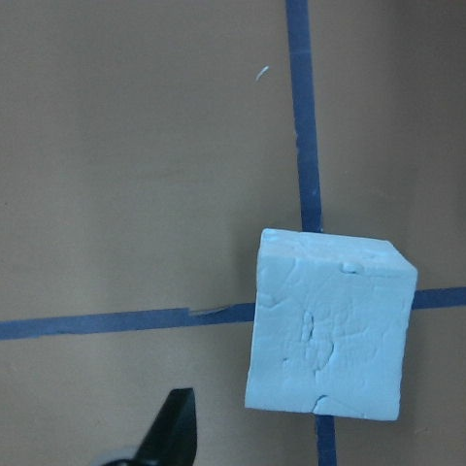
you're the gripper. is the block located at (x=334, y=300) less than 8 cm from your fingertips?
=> yes
